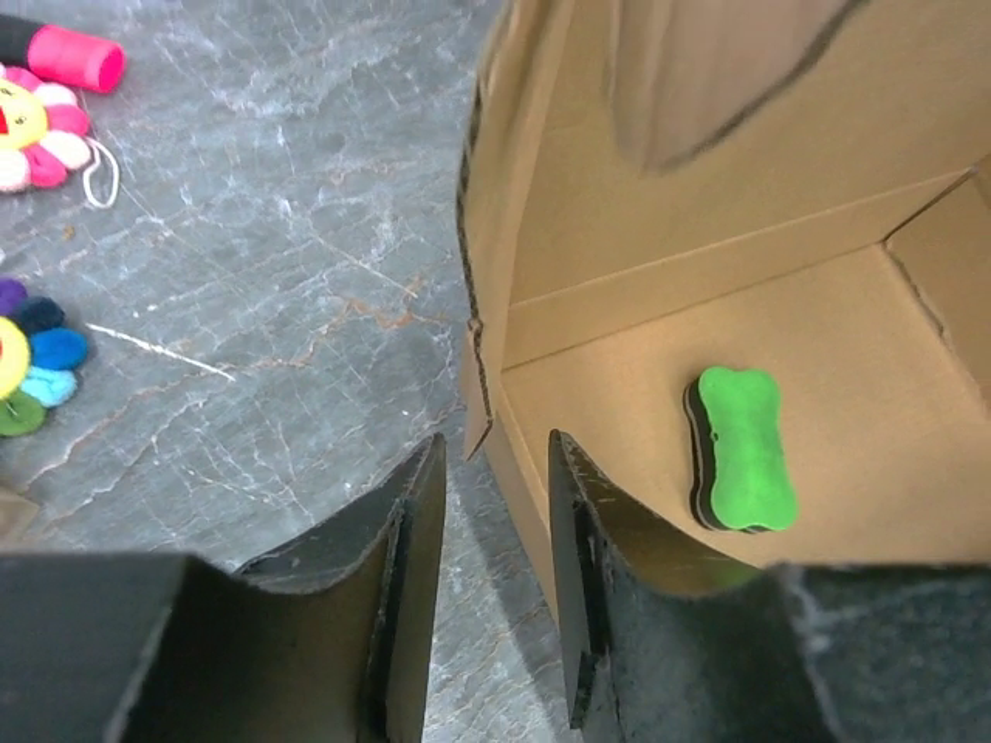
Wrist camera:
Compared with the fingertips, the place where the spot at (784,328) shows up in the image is higher.
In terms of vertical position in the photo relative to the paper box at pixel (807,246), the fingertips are further down.
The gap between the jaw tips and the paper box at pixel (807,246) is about 22 cm.
